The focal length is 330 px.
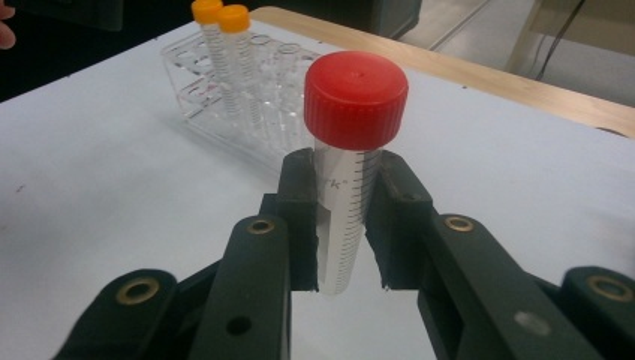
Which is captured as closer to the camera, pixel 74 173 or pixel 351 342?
pixel 351 342

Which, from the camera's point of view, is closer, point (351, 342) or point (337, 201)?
point (337, 201)

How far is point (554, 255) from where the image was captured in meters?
0.225

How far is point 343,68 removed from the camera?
0.209ft

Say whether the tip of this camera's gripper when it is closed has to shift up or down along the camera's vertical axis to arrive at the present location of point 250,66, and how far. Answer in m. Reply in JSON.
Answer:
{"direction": "up", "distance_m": 0.090}

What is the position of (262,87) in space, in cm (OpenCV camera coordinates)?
(-4.1, -7.0, 24.6)

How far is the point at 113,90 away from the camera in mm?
371

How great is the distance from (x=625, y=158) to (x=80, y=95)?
1.812 ft

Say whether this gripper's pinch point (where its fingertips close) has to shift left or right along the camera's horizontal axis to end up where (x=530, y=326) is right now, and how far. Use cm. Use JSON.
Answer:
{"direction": "right", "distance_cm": 2.2}

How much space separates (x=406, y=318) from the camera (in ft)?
0.651

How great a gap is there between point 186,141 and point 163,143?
2.1 cm

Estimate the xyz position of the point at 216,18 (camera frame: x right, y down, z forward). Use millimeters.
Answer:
(-69, -110, 221)

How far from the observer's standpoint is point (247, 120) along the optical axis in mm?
274

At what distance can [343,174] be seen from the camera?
2.99 inches

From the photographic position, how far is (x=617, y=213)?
24.8cm

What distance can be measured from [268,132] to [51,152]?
0.211 meters

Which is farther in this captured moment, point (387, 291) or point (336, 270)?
point (387, 291)

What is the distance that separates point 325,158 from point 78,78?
44.3 centimetres

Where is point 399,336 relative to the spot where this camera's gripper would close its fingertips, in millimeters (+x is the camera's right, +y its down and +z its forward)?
(40, 86, 79)

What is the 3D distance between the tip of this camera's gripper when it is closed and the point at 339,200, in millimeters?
29

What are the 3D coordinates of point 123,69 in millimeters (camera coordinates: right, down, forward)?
(-242, -137, 404)

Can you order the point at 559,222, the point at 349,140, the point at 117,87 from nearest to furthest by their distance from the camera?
1. the point at 349,140
2. the point at 559,222
3. the point at 117,87

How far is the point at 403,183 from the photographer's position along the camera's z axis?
82mm

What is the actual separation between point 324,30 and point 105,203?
0.407 m

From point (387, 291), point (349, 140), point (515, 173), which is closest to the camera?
point (349, 140)

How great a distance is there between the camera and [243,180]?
0.908 ft

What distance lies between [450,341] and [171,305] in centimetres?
5.4
